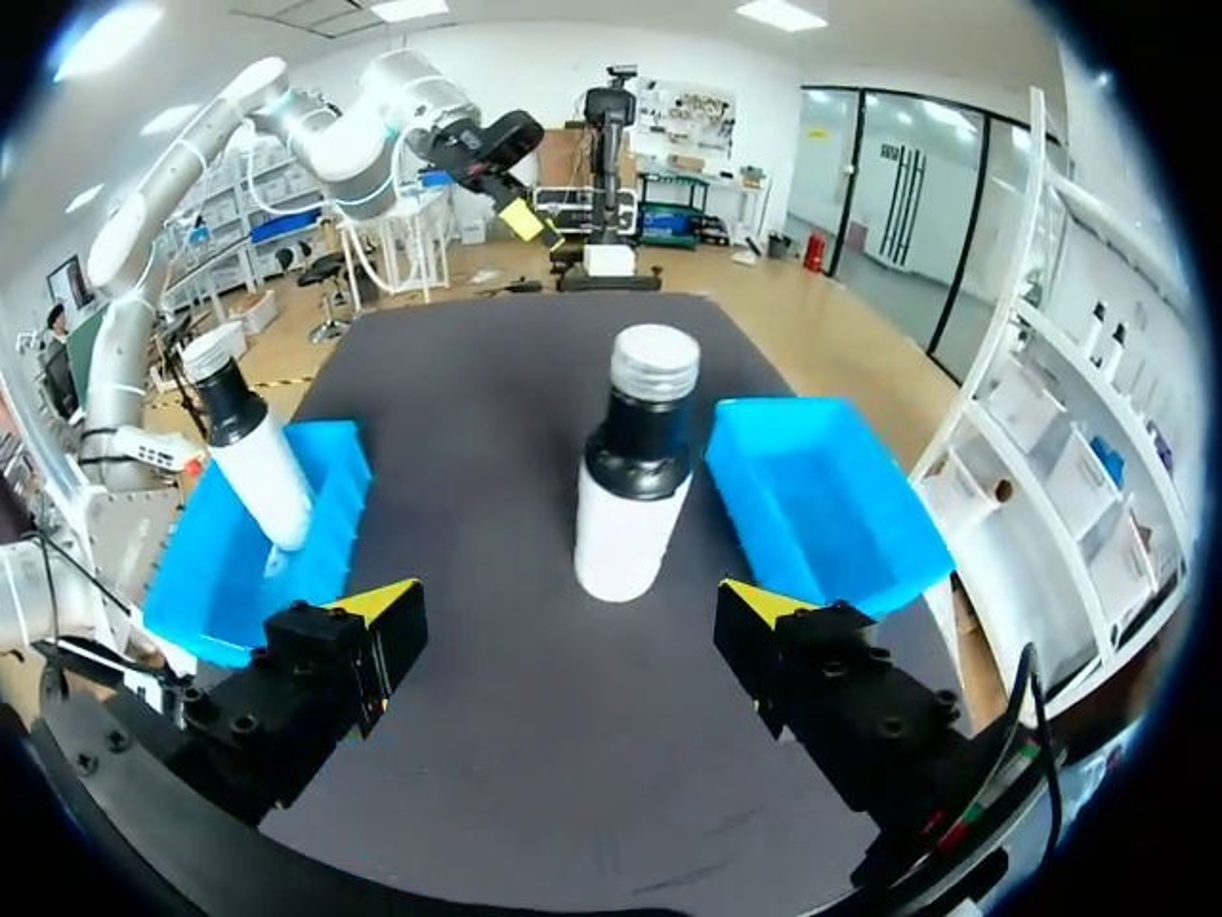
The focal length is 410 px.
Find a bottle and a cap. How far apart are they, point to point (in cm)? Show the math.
Bottle: pixel (634, 478), depth ≈ 20.6 cm
Cap: pixel (655, 358), depth ≈ 17.4 cm
Difference in the image plane ≈ 5.6 cm
Depth difference = 20.6 − 17.4 = 3.2 cm
Distance = √(difference in the image plane² + depth difference²) = √(5.6² + 3.2²) = 6.4 cm
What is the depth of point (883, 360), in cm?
228.2
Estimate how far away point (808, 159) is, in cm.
324.9
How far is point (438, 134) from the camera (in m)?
0.326
